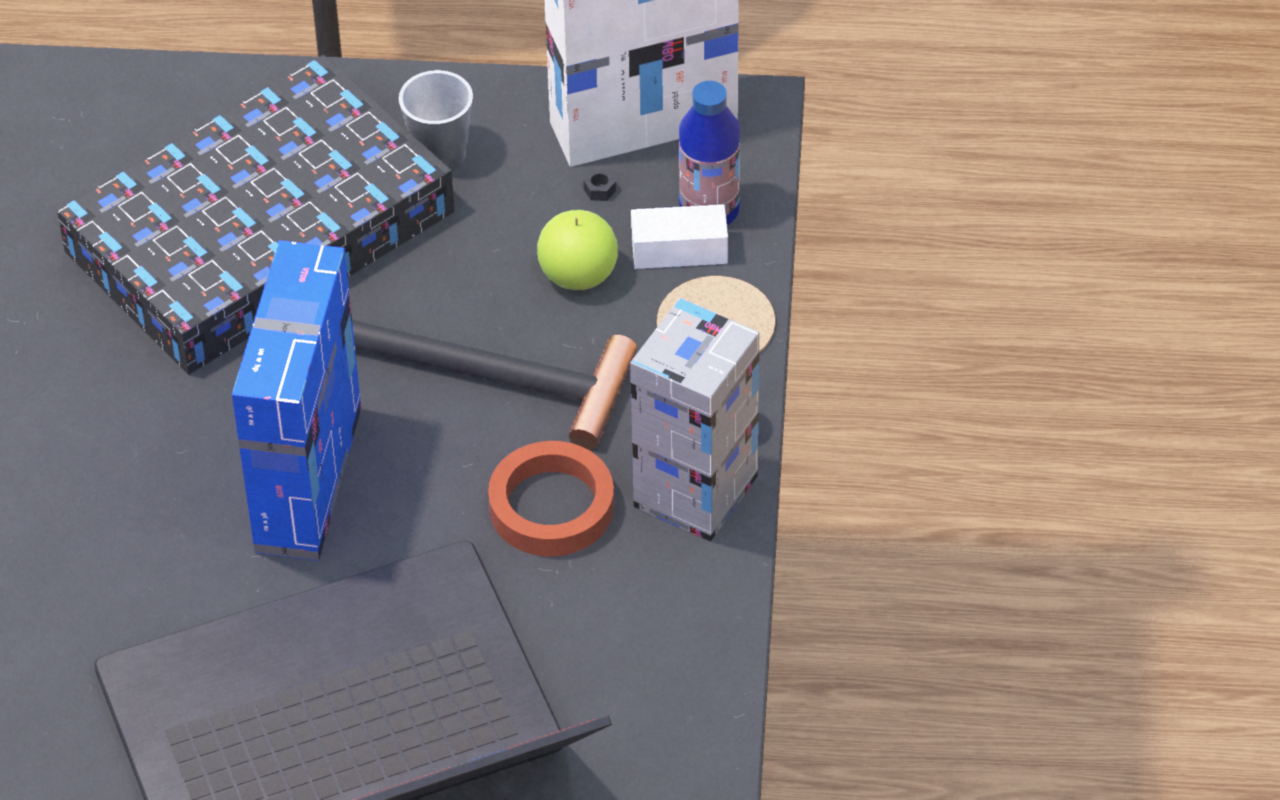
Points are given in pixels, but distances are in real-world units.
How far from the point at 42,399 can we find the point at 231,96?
38.8 cm

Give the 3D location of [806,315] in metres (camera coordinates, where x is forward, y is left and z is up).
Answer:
(4.613, -0.191, 0.097)

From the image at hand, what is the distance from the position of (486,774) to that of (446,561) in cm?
21.2

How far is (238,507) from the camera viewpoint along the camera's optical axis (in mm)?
3406

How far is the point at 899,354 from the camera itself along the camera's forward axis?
457.4 cm

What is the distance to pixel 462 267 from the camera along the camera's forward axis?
11.729 ft

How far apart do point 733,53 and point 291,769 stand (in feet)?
2.65

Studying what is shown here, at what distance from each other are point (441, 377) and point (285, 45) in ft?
4.89

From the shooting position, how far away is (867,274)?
465.2cm

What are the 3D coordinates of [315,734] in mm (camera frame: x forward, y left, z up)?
(3241, 261, -269)

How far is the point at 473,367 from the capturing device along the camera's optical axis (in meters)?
3.48

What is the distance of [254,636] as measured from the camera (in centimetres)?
330.4

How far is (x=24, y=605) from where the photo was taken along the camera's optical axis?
3343mm

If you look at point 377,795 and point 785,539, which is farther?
point 785,539

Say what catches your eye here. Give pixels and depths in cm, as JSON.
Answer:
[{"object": "box", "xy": [297, 400], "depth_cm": 320.8}]

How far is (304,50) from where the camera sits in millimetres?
4896

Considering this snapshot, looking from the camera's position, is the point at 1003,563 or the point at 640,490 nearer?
the point at 640,490

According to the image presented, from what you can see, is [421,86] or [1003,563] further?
[1003,563]
